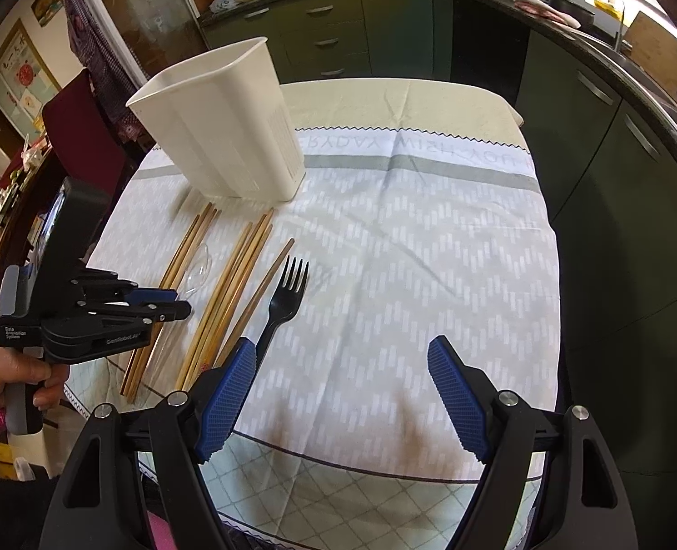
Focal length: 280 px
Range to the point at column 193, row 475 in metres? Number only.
0.046
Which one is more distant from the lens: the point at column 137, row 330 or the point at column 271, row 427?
point at column 271, row 427
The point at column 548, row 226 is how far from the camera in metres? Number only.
0.218
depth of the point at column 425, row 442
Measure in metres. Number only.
0.169
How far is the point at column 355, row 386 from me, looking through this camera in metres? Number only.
0.195
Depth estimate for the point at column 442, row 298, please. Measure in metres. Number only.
0.211
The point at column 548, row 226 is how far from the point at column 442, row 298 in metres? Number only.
0.143
